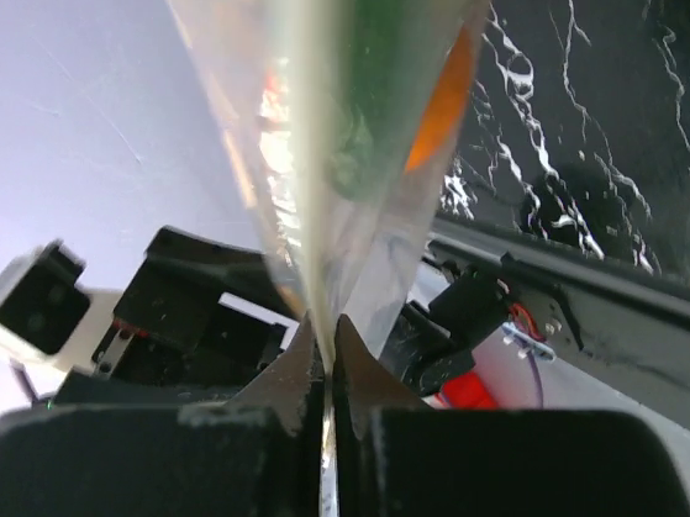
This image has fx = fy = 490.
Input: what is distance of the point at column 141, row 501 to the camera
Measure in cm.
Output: 3.0 centimeters.
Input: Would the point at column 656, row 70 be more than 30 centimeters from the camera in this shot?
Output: No.
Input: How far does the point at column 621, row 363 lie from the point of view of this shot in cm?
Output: 38.3 centimeters.
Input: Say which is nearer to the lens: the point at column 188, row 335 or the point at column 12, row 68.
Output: The point at column 188, row 335.
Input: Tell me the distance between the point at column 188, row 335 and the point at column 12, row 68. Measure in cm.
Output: 46.9 centimeters.
